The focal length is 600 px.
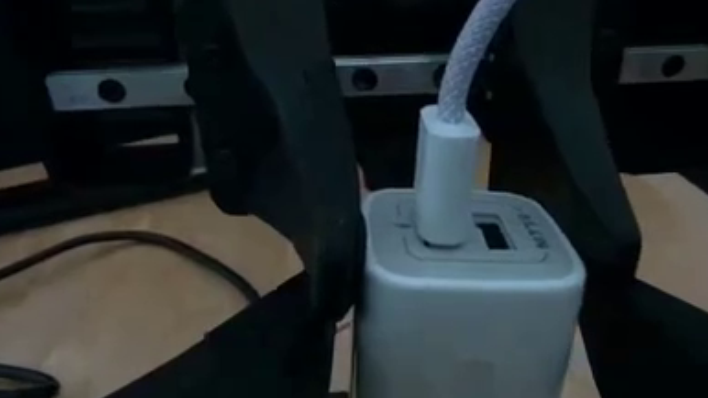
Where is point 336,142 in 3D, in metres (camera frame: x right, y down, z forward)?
(-0.003, -0.009, 0.097)

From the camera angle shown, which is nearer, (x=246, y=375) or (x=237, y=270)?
(x=246, y=375)

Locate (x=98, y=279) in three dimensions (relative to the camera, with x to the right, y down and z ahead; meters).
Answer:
(-0.206, 0.065, 0.496)

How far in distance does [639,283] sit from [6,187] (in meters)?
0.702

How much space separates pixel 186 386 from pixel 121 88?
0.350ft

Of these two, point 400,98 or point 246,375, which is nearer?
point 246,375

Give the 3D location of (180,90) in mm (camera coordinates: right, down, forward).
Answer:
(-43, -27, 152)

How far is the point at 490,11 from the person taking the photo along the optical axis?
0.274 feet

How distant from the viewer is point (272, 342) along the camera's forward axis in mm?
75

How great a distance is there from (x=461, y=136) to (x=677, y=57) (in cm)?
10.3

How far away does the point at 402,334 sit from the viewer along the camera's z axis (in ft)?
0.273

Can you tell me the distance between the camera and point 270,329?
0.258ft

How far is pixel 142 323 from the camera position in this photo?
43.6 centimetres

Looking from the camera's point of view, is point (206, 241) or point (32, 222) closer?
point (206, 241)

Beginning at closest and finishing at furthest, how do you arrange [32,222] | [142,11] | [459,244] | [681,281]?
1. [459,244]
2. [142,11]
3. [681,281]
4. [32,222]

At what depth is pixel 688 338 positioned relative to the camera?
0.234 ft

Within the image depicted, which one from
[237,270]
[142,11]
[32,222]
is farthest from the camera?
[32,222]

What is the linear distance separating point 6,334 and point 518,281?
471mm

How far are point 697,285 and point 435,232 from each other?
35.3cm

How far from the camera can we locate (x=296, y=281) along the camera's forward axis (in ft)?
0.317

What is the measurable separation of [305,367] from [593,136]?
61 millimetres

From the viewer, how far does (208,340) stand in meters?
0.076

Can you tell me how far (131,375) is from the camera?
0.393 metres
